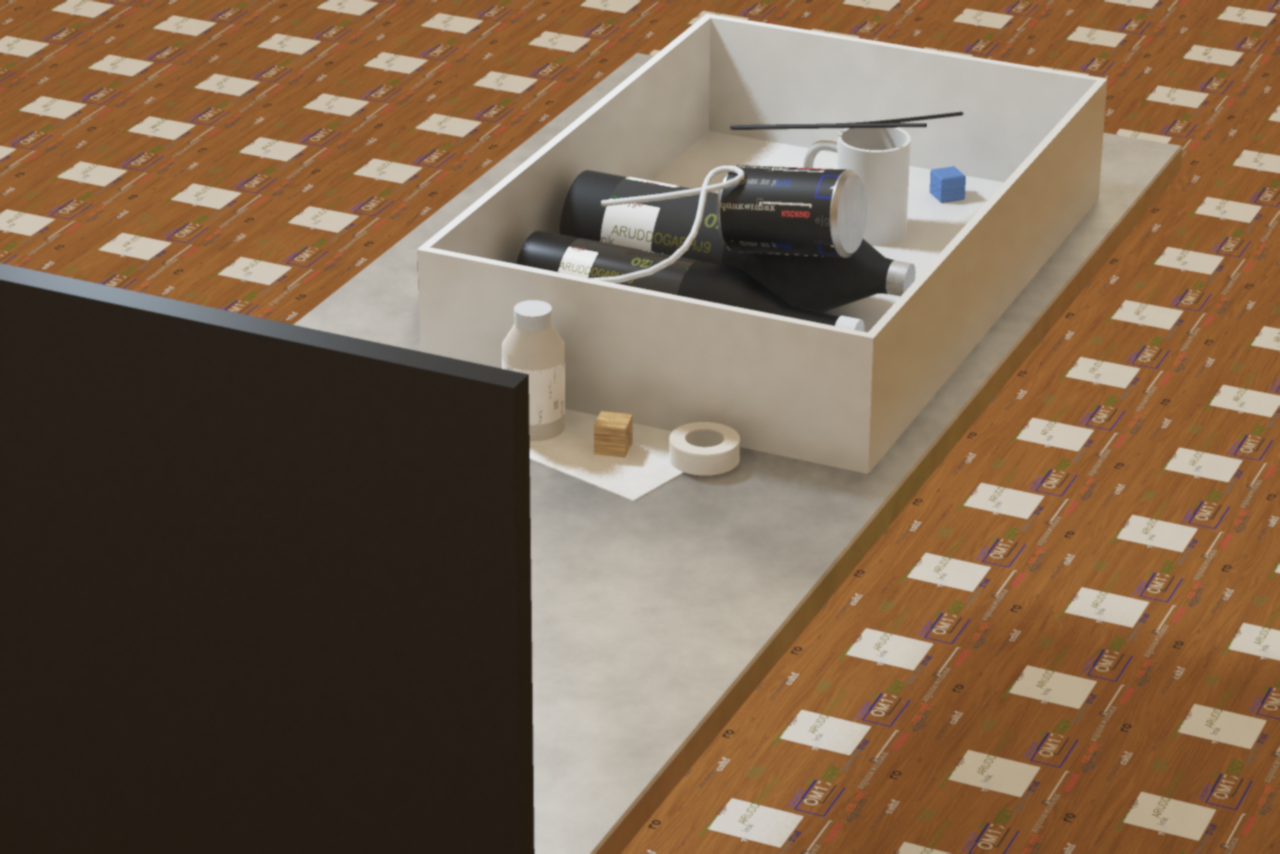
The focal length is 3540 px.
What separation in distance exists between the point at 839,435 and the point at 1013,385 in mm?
1936

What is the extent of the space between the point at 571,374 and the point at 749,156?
556mm

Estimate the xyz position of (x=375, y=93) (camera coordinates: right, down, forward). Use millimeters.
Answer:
(-421, -531, 5629)

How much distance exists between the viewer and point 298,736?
2.232 meters

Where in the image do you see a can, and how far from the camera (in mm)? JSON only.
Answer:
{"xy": [793, 211], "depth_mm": 2945}

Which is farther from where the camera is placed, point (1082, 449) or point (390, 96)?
point (390, 96)

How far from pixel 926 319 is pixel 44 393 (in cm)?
90.9

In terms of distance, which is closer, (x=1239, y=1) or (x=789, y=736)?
(x=789, y=736)

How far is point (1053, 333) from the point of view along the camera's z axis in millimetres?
4857

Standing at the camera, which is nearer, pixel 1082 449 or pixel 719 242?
pixel 719 242

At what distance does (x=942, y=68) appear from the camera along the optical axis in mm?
3303

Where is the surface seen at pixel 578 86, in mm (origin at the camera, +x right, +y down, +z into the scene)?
(-98, -545, 5659)

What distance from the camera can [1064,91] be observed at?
326.1 centimetres

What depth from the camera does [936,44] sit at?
19.126 feet

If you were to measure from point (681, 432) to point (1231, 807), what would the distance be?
1.223 meters

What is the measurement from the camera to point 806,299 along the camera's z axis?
9.939 feet

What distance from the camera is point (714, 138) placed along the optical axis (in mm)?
3419

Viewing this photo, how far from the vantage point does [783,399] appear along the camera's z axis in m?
2.818
